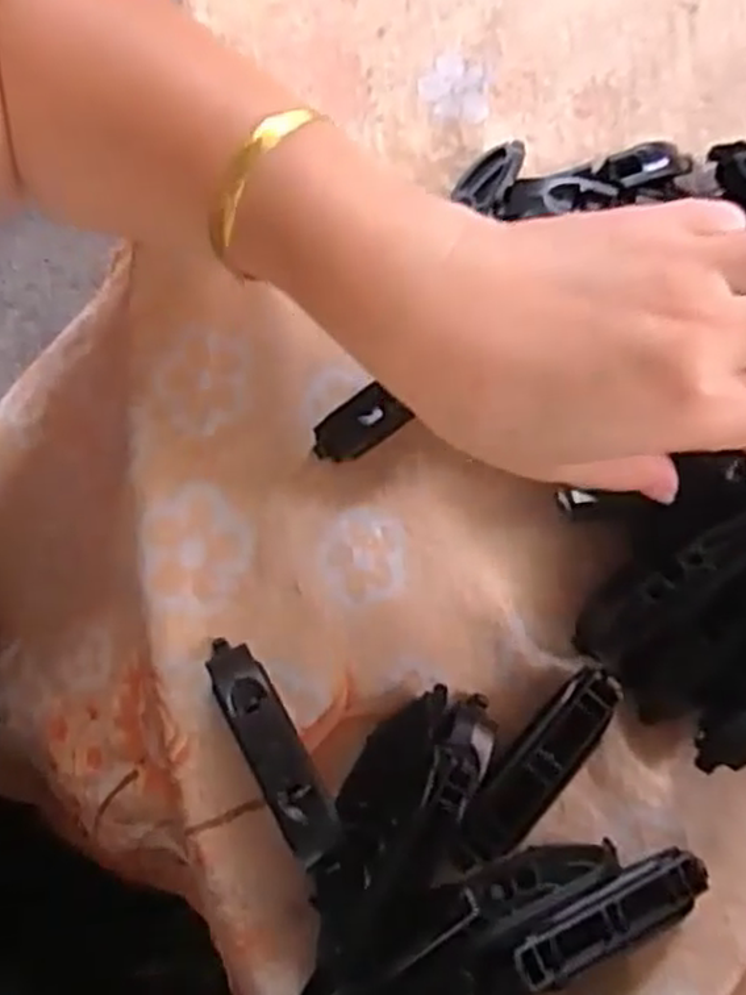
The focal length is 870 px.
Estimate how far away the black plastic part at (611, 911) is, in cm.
28.0
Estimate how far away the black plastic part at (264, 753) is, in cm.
28.8
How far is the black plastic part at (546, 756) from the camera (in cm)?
29.5
